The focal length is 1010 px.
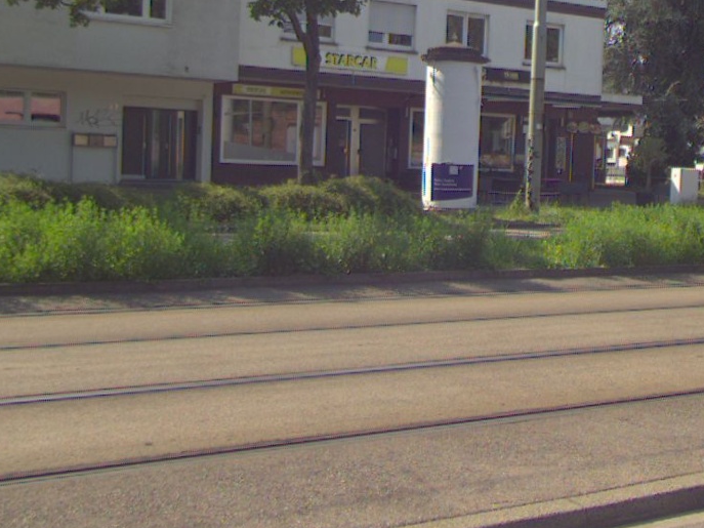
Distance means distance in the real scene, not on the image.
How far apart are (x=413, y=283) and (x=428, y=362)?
4.04m

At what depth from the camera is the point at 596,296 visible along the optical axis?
10838 millimetres

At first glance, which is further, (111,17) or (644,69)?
(644,69)

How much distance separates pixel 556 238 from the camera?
13844 millimetres

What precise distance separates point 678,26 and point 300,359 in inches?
1687

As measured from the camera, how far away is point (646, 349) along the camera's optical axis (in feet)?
26.7

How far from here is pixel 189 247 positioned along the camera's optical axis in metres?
11.0

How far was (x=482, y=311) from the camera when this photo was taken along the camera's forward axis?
31.7 feet

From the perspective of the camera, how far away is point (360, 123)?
34684 mm

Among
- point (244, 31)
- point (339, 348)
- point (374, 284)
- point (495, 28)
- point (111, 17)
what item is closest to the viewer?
point (339, 348)

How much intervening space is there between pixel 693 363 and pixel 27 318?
5.36 metres

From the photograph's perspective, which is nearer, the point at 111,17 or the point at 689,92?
the point at 111,17

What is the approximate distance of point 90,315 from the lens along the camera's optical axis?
347 inches

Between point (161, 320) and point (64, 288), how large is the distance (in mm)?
1849

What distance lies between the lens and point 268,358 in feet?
23.6

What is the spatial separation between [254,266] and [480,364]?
14.5ft

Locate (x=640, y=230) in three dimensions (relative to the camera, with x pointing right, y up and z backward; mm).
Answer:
(4132, 467, -14136)

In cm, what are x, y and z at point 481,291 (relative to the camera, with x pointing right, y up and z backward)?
(142, -29, -1098)

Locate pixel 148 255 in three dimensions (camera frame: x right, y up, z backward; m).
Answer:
(-2.09, 0.09, -10.60)

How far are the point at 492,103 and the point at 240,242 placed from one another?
26017 mm

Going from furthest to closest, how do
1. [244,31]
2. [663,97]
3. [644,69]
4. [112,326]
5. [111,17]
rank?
[644,69], [663,97], [244,31], [111,17], [112,326]

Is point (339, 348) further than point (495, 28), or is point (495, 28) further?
point (495, 28)

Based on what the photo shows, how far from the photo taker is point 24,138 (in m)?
28.4
